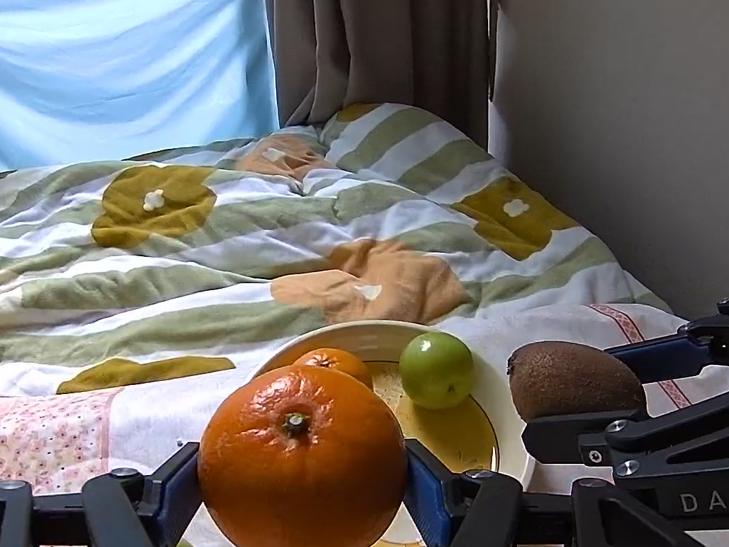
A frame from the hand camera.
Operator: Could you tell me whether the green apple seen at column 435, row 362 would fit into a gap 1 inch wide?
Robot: nope
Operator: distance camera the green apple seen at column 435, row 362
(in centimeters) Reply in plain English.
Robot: The estimated depth of the green apple seen at column 435, row 362 from the camera is 34.3 centimeters.
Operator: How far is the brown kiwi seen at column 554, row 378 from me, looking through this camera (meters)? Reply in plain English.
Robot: Looking through the camera, the brown kiwi seen at column 554, row 378 is about 0.179 meters away.
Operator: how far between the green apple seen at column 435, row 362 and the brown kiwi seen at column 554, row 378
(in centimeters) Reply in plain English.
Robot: Between the green apple seen at column 435, row 362 and the brown kiwi seen at column 554, row 378, the distance is 16.4 centimeters.
